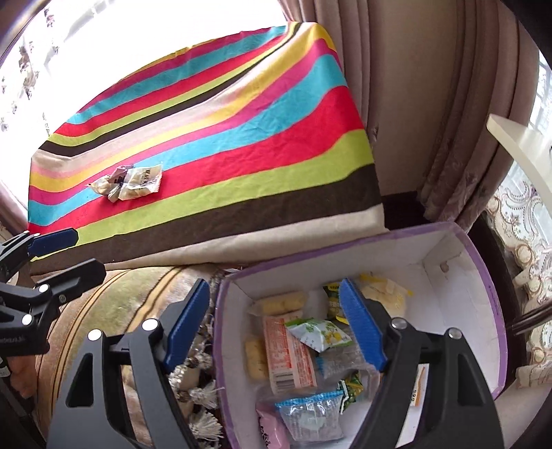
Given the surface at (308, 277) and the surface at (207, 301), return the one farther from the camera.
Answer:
the surface at (308, 277)
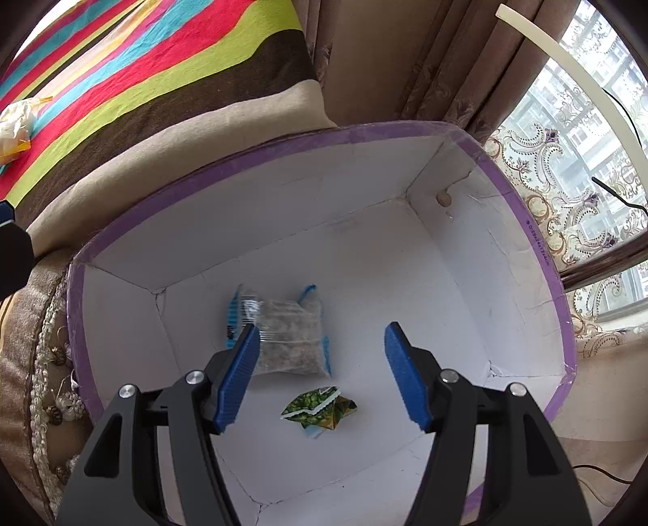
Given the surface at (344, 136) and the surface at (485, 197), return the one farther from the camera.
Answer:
the surface at (485, 197)
